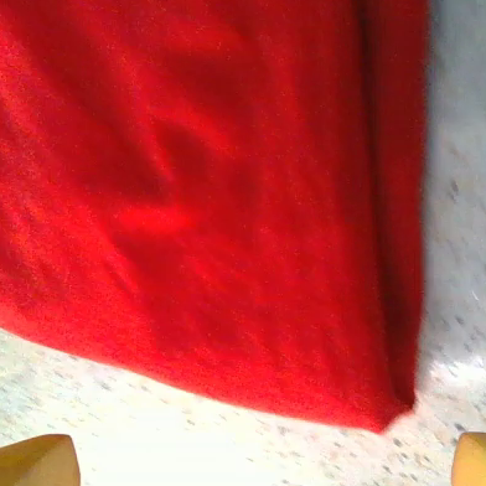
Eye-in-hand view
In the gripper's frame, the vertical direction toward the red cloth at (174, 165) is up.
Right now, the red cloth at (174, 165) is 0.083m from the gripper tips.
